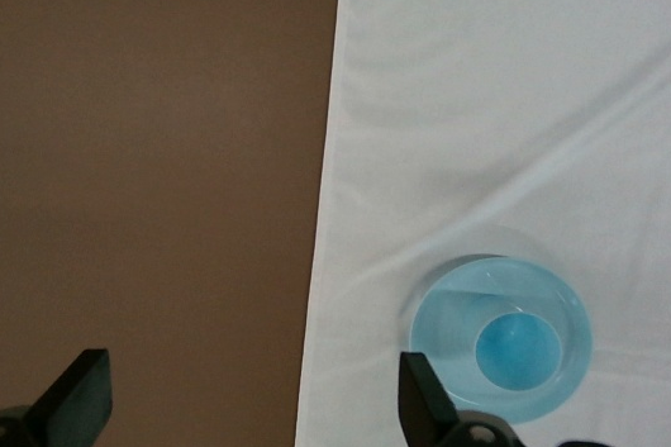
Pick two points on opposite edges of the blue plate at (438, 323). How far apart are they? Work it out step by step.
Physical size ≈ 18.7 cm
Edge pixels: (417, 311), (589, 363)
Size in the image = √((589 - 417)² + (363 - 311)²) = 180 px
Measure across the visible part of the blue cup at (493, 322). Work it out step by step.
Physical size ≈ 18.5 cm
Edge pixels: (451, 270), (559, 403)
Size in the image = √((559 - 451)² + (403 - 270)²) = 171 px
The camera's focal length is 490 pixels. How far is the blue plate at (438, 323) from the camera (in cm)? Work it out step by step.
Depth = focal length · physical size / size in the image = 490 · 18.7 / 180 = 50.9 cm
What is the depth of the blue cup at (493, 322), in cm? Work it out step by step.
Depth = focal length · physical size / size in the image = 490 · 18.5 / 171 = 53.0 cm
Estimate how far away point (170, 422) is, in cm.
58.4
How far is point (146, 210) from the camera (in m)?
0.558
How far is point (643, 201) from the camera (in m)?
0.495
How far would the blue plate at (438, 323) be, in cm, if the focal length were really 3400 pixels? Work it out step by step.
Depth = focal length · physical size / size in the image = 3400 · 18.7 / 180 = 353.2 cm
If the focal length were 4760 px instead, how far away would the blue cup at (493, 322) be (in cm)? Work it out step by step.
Depth = focal length · physical size / size in the image = 4760 · 18.5 / 171 = 515.0 cm
